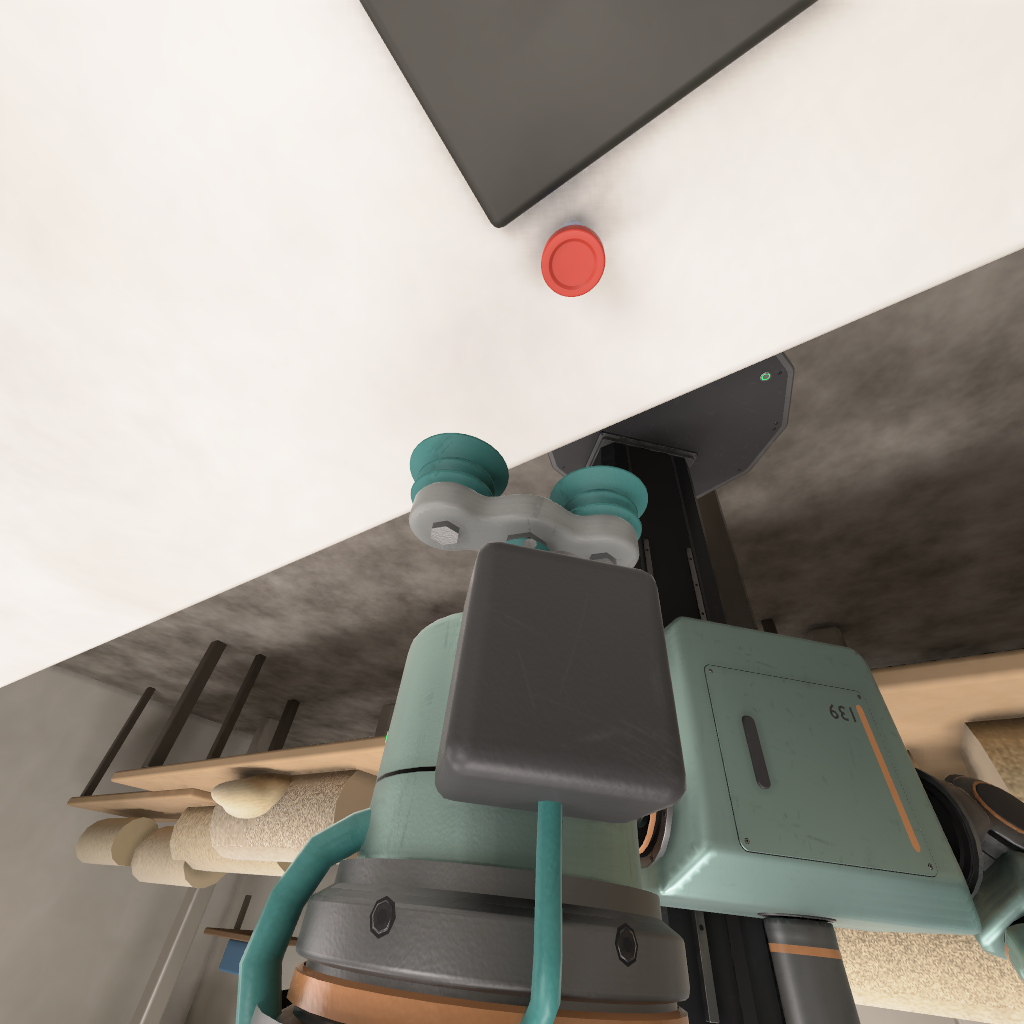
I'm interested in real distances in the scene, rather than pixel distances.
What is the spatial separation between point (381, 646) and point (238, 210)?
260.5cm

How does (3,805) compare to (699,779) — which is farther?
(3,805)

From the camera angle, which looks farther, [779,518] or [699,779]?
[779,518]

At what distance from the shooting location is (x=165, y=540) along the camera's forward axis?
2.151 feet

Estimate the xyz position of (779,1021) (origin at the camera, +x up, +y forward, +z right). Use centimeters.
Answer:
(-54.4, 49.0, 28.5)

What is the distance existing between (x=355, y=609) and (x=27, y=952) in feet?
10.47

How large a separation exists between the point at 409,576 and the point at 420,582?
0.204ft

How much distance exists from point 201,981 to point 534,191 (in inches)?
215.63

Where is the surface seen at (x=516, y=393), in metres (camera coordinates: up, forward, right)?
(0.110, 0.427, 0.004)

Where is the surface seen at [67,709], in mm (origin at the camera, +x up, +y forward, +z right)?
(-1443, 3357, -3249)

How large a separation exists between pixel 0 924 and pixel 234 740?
1575 mm

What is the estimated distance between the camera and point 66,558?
715 millimetres

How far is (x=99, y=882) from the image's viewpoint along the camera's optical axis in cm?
321.7

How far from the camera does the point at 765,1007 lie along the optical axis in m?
0.49

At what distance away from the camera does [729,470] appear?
1.15 metres

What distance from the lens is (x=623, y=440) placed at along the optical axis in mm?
1100

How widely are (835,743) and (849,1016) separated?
21.7 centimetres

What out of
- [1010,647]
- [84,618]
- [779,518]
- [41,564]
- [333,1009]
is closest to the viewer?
[333,1009]

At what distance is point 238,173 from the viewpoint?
31.6cm

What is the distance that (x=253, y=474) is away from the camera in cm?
53.8

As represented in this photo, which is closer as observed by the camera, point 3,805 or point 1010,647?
point 1010,647

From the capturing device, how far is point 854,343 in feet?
3.76

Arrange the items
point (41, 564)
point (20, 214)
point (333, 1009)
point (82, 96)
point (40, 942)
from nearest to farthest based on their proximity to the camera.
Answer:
point (333, 1009)
point (82, 96)
point (20, 214)
point (41, 564)
point (40, 942)
